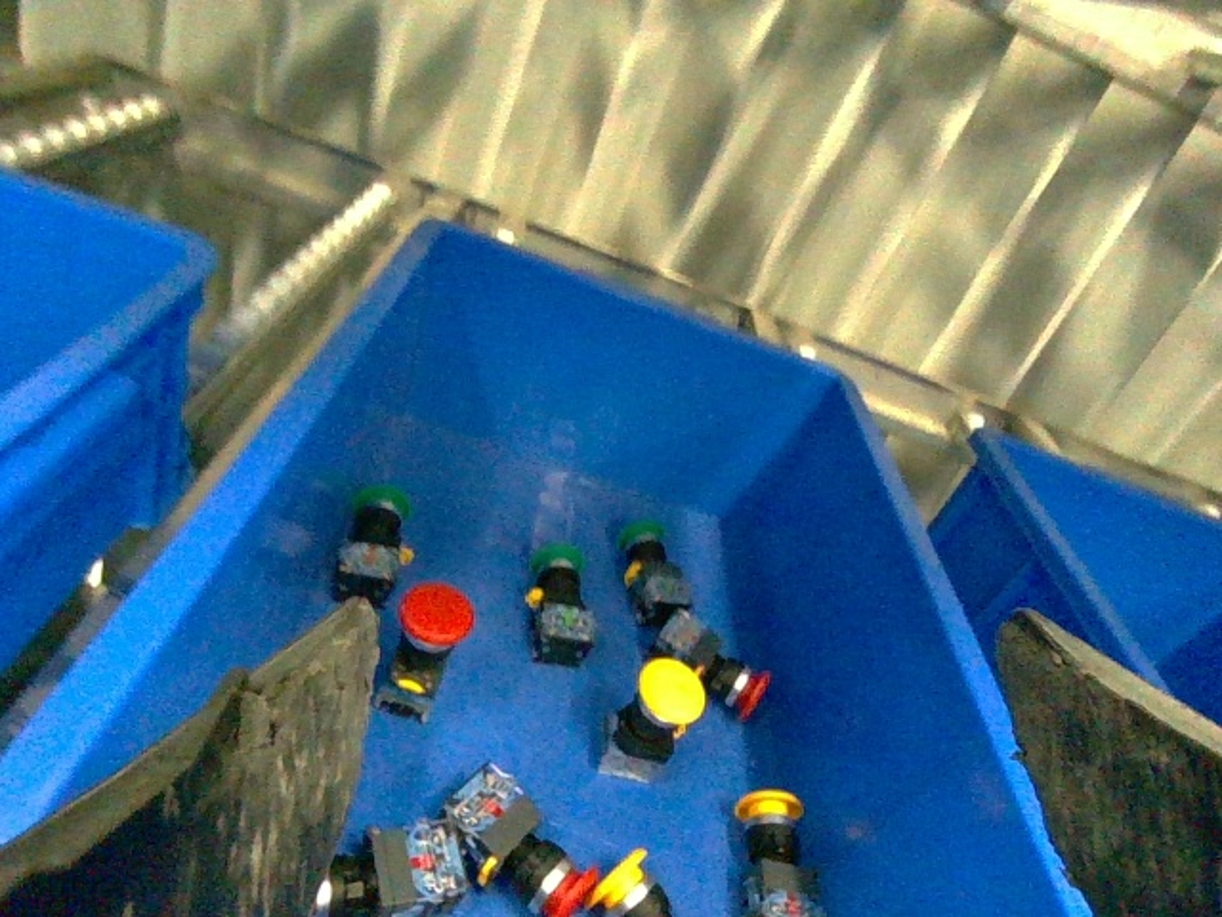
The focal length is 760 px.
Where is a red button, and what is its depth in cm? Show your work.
Position in the image: (434, 612)
Endpoints: (400, 615), (474, 615)
Size in the image = 474 - 400 = 74 px
True size ≈ 4.0 cm
Depth = focal length * true size / size in the image = 760 * 4.0 / 74 = 41.1 cm
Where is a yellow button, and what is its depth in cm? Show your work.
Position in the image: (673, 692)
Endpoints: (645, 666), (698, 718)
Size in the image = sqrt((698 - 645)^2 + (718 - 666)^2) = 74 px
True size ≈ 4.1 cm
Depth = focal length * true size / size in the image = 760 * 4.1 / 74 = 42.1 cm
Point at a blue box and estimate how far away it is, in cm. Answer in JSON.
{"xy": [541, 402], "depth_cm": 63.1}
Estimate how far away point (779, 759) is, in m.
0.48
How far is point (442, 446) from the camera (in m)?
0.63
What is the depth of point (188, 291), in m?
0.39
